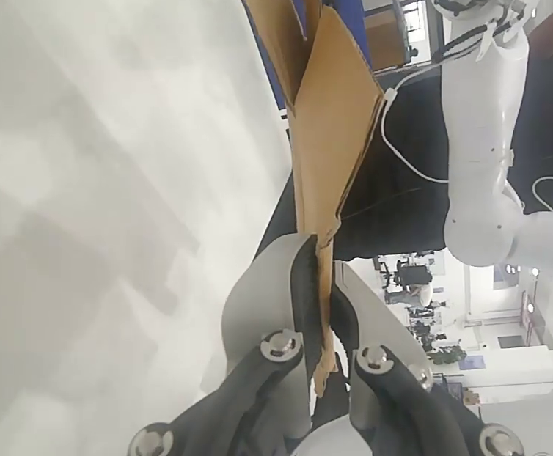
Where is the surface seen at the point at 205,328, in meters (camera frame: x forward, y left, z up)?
(0.300, 0.060, -0.085)

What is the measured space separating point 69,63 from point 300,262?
207 millimetres

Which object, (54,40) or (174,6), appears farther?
(174,6)

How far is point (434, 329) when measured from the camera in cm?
625.0

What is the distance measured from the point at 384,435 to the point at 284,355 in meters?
0.03

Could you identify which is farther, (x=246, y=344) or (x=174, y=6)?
(x=174, y=6)

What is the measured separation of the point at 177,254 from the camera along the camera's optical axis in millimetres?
287

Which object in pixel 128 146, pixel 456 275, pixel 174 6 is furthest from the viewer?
pixel 456 275

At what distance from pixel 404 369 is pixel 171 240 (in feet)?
0.77

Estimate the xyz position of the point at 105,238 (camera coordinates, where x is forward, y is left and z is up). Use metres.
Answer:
(0.229, 0.103, -0.007)

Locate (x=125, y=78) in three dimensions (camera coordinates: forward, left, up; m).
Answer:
(0.277, 0.107, 0.106)

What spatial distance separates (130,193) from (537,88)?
688 millimetres

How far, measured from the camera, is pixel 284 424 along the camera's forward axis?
85 millimetres

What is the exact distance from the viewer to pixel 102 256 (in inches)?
8.79

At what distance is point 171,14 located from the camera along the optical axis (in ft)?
1.15

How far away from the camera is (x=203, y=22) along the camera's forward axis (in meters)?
0.41

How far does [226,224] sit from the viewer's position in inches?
14.54

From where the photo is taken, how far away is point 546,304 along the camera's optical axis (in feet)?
17.61

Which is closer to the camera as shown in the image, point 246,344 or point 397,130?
point 246,344

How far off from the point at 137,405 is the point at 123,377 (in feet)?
0.07

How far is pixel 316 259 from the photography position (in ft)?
0.40

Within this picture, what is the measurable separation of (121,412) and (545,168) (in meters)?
0.71

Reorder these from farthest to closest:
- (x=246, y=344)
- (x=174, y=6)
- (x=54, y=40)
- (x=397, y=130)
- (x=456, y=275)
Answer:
1. (x=456, y=275)
2. (x=397, y=130)
3. (x=174, y=6)
4. (x=54, y=40)
5. (x=246, y=344)
